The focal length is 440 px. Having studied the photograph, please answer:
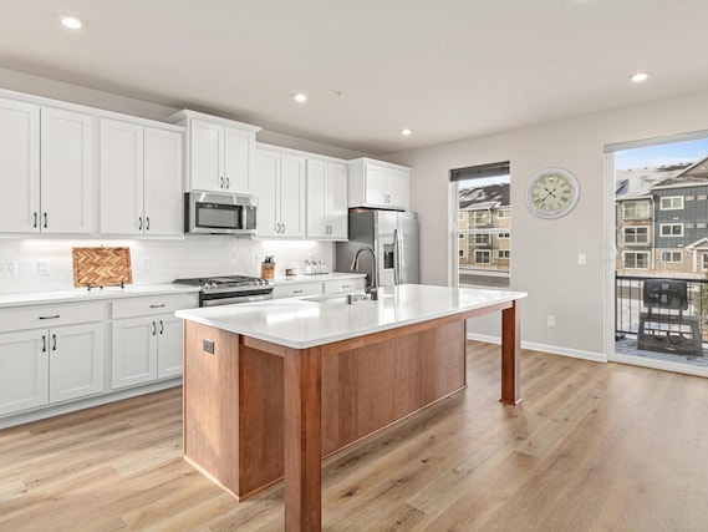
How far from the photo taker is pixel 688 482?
228 centimetres

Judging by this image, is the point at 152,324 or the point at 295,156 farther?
the point at 295,156

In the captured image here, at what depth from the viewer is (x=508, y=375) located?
3.40 m

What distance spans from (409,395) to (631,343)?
2.94m

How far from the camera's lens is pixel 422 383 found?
3.23m

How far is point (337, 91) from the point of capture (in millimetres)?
3949

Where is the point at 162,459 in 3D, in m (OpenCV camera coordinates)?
(-1.10, 1.11, 2.50)

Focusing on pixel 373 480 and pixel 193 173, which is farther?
pixel 193 173

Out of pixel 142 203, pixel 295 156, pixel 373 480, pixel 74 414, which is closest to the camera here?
pixel 373 480

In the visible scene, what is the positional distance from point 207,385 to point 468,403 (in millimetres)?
2052

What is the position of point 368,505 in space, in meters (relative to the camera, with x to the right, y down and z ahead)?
(0.07, 1.13, 2.08)

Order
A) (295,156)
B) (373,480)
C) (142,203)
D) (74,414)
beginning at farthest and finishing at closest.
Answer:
(295,156) > (142,203) > (74,414) > (373,480)

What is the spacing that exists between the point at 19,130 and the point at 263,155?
87.0 inches

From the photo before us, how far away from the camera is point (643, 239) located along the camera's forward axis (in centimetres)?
448

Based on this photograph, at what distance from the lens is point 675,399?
11.6ft

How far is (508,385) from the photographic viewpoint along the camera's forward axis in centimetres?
341

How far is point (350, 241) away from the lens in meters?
5.82

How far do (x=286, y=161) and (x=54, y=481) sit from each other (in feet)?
12.2

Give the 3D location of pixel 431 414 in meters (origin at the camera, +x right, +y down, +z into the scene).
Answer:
(0.56, 1.07, 3.19)

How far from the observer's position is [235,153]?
4379mm

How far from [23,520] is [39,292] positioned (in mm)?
2043

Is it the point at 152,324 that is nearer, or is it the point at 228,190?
the point at 152,324

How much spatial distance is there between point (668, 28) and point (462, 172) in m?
3.05
